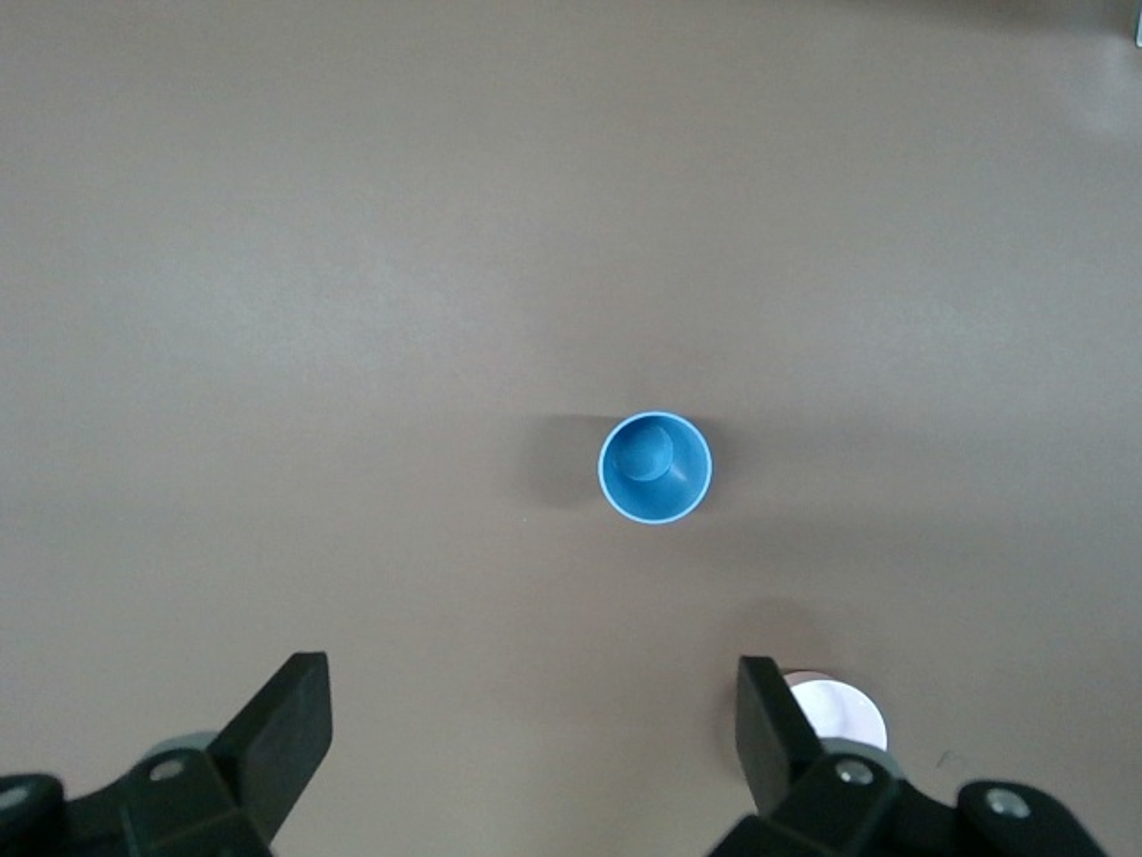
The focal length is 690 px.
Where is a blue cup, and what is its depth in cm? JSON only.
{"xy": [655, 463], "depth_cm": 60.9}
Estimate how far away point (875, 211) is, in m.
0.598
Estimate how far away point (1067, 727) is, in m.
0.643
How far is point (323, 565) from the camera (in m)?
0.619
